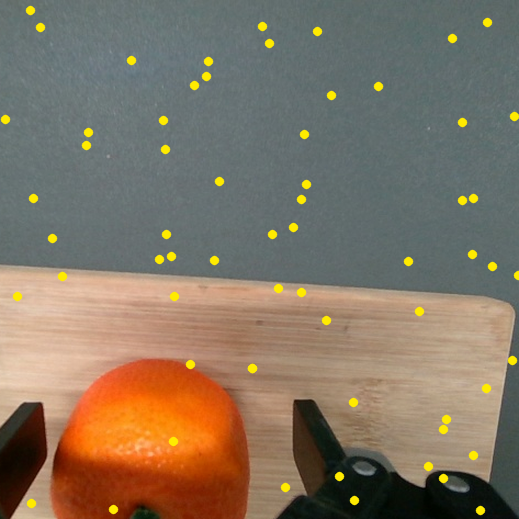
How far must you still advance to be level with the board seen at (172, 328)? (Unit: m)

The board seen at (172, 328) is 0.017m ahead.

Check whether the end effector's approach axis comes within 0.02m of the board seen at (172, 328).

No

